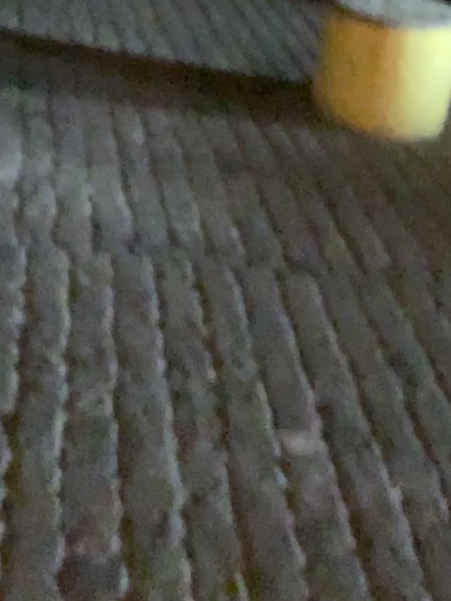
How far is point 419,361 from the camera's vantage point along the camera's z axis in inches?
110

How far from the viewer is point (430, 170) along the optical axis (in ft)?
13.1

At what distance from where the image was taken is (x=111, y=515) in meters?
2.11

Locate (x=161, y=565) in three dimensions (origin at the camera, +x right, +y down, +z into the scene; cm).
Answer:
(-11, 44, 201)

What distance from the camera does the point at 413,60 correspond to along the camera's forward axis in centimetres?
403

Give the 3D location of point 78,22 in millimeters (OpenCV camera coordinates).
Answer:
(-604, -1143, 4767)

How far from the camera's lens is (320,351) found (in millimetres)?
2766

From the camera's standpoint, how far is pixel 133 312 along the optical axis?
280 centimetres

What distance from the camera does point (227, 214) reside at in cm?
343

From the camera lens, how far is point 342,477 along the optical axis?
2.32 m

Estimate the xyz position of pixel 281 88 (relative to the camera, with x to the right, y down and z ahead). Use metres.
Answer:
(0.22, -0.82, 4.51)

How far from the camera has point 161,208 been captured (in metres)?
3.39
